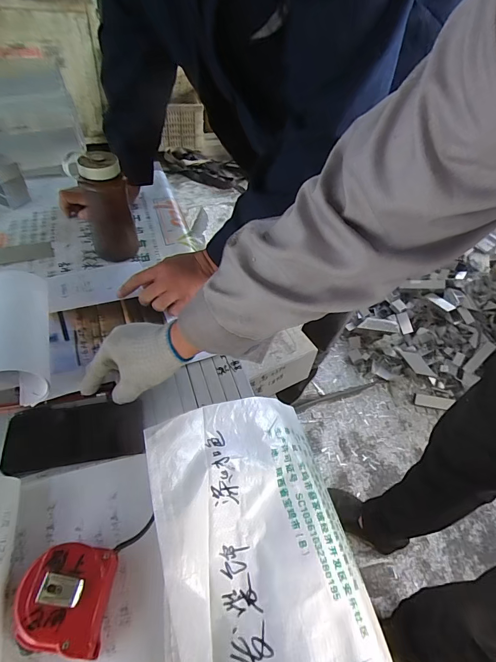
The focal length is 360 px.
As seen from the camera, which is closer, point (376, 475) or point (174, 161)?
point (376, 475)

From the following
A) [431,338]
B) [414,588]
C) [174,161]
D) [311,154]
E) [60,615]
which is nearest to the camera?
[60,615]

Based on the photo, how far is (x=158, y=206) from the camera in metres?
0.866

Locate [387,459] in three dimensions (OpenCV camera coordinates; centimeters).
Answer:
(45.1, 41.4, 115.8)

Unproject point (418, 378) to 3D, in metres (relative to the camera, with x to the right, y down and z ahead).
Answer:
(0.638, 0.179, 1.347)

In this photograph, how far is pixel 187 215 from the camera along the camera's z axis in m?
2.075

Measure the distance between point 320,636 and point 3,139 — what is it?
1.840 meters

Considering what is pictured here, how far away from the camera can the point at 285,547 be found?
0.410 metres

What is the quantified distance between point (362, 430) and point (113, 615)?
101.7cm

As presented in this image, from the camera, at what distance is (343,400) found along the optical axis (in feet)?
4.211

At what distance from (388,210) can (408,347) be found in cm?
126.1

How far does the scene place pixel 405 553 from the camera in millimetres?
986

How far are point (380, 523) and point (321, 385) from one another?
1.740 feet

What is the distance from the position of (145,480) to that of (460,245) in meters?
0.420

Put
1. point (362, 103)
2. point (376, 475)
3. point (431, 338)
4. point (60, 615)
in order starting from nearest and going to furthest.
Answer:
point (60, 615) → point (362, 103) → point (376, 475) → point (431, 338)

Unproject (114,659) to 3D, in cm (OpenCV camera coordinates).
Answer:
(-12.4, 30.5, 33.3)

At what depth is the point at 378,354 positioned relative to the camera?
140.6 cm

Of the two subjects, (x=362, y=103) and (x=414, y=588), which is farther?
(x=414, y=588)

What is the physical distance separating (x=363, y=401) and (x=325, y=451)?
0.259 meters

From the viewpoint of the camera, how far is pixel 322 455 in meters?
1.143

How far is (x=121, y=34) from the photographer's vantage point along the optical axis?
0.674 m

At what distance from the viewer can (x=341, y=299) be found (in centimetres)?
36.3

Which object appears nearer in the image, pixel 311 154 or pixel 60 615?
pixel 60 615
